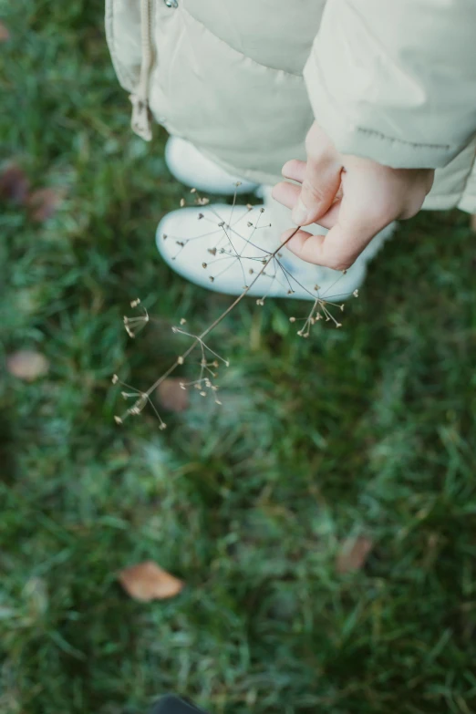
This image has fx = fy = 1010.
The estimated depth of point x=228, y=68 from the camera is 25.3 inches.
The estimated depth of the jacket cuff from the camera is 21.2 inches.
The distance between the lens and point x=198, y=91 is 26.4 inches.
